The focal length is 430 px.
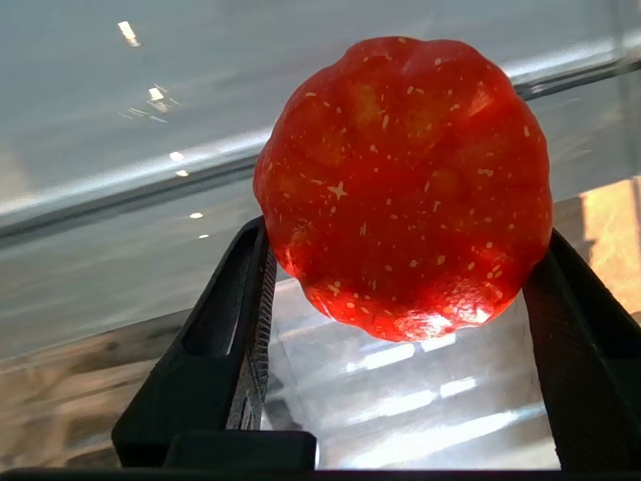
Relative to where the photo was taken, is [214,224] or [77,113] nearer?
[77,113]

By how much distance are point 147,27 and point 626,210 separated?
0.258 meters

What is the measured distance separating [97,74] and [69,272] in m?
0.123

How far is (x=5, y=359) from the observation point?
0.848ft

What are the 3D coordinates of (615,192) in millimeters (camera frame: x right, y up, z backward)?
(170, 28, -233)

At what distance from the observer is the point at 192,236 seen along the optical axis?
0.242m

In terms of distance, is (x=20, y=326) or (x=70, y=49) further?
(x=20, y=326)

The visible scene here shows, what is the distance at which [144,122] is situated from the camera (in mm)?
179

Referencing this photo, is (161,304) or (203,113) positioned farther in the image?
(161,304)

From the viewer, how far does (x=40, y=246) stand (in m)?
0.243

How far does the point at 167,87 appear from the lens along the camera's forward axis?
0.566ft

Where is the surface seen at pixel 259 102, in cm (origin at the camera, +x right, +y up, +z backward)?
(-2.5, 5.6, -18.0)

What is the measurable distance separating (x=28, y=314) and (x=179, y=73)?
169 millimetres

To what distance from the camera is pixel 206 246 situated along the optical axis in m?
0.244

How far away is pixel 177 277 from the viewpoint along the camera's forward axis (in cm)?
24.8

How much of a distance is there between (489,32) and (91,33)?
154 millimetres

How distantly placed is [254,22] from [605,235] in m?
0.219

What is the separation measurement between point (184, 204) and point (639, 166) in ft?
0.842

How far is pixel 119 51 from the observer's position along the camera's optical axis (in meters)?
0.165

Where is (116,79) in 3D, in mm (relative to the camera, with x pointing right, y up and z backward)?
(-76, 60, -169)

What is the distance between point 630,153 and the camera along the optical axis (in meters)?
0.231
